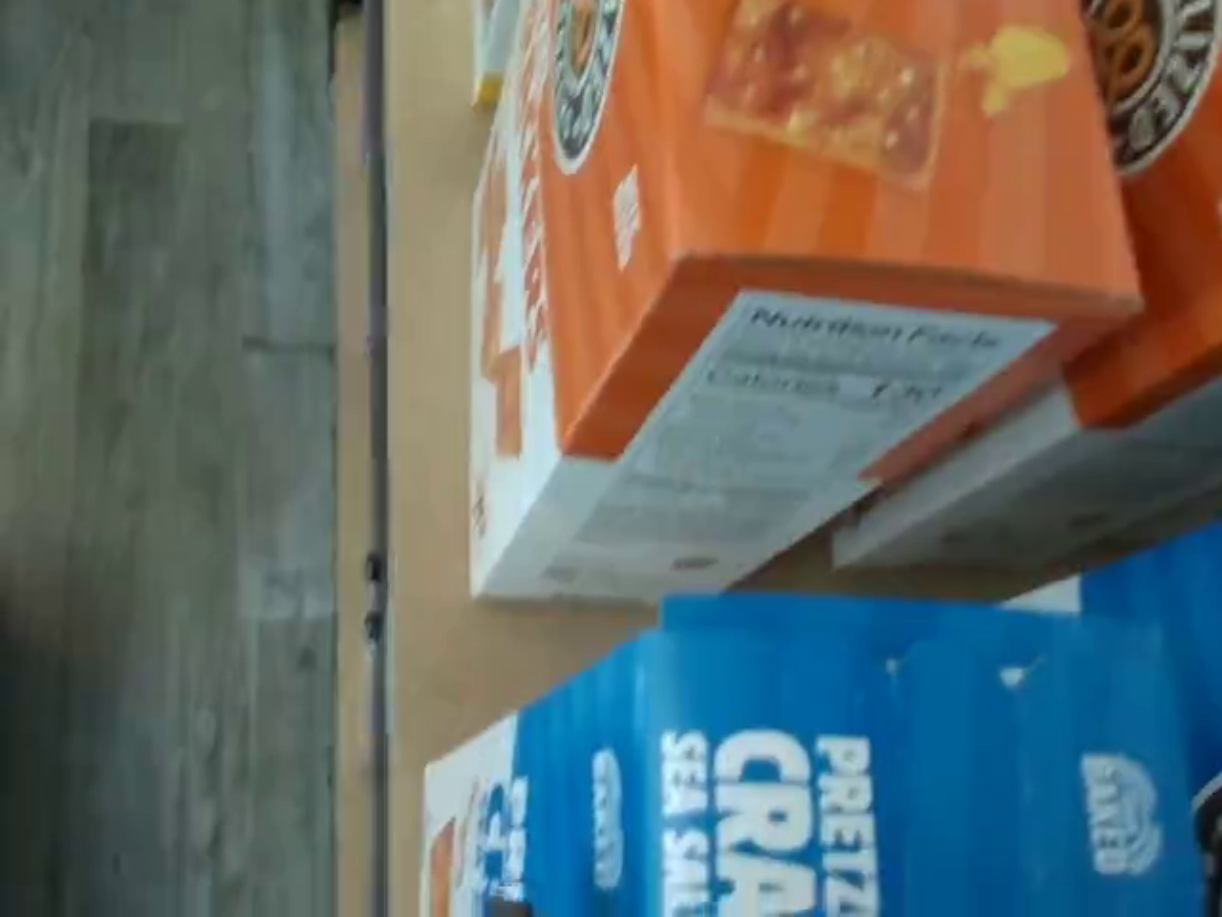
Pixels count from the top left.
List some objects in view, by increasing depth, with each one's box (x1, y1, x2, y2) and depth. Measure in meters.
- orange cracker box: [472, 0, 1140, 598], 0.153 m
- orange cracker box: [834, 0, 1222, 569], 0.259 m

